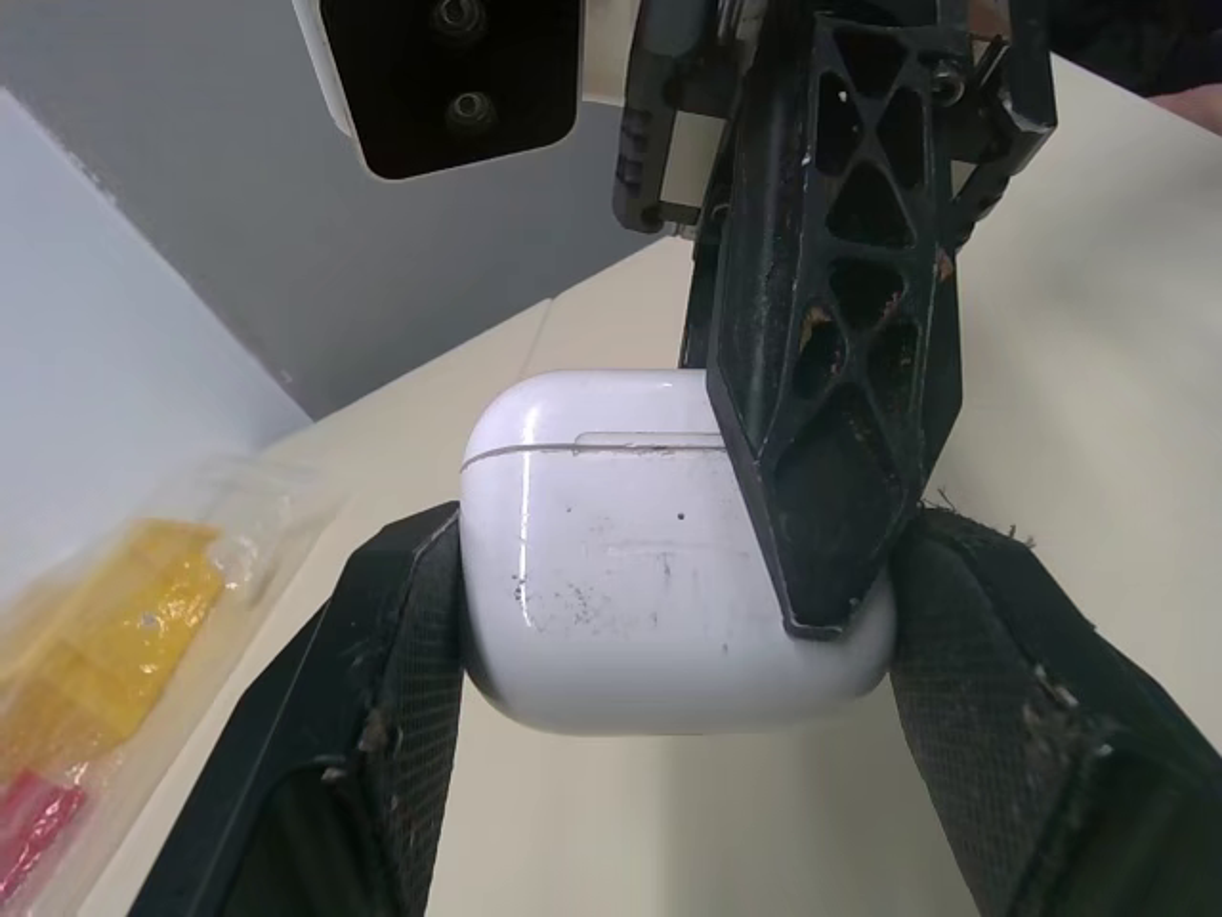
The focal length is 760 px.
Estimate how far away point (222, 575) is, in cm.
47.5
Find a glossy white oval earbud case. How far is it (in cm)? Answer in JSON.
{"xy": [625, 616], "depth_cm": 8.1}
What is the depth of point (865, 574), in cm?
7.7
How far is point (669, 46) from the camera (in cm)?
9.9
